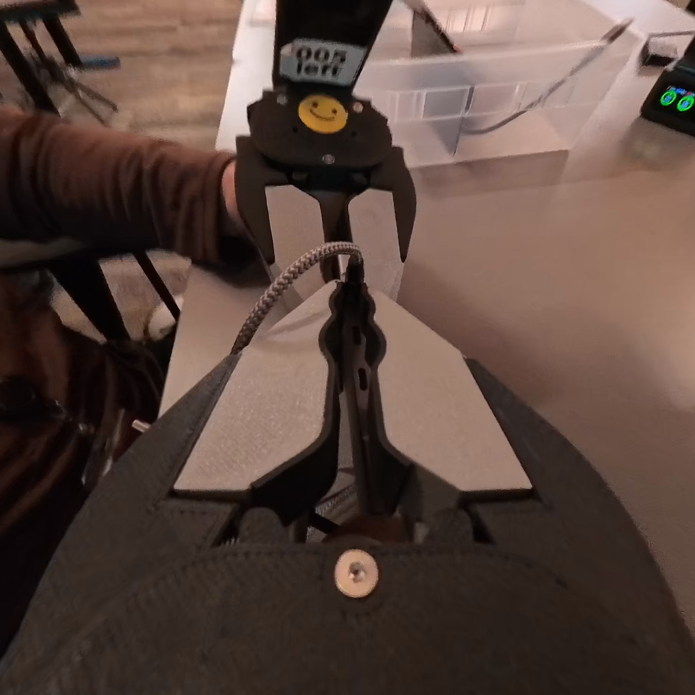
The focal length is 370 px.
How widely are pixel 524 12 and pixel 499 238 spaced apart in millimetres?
336

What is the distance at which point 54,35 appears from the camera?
2183 millimetres

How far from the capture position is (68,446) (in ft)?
0.984

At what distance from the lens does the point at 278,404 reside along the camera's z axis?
8.2 cm

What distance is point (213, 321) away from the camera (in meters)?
0.280

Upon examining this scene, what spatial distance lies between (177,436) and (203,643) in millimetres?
38

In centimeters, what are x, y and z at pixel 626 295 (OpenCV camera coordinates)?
(21.3, -4.1, 27.5)

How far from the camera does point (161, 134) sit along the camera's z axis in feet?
6.282

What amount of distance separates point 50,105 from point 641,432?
3.065 feet

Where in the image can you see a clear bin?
[533, 71]

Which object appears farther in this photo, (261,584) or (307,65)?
(307,65)

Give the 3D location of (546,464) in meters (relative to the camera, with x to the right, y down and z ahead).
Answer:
(0.037, 0.021, 0.070)

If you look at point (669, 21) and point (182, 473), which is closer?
point (182, 473)

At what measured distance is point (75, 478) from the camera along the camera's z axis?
0.980ft

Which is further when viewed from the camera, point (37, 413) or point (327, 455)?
point (37, 413)

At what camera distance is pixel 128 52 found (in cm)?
254.9

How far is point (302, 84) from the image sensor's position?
188 mm

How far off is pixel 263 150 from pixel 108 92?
2.920 metres

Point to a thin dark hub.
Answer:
[359,380]
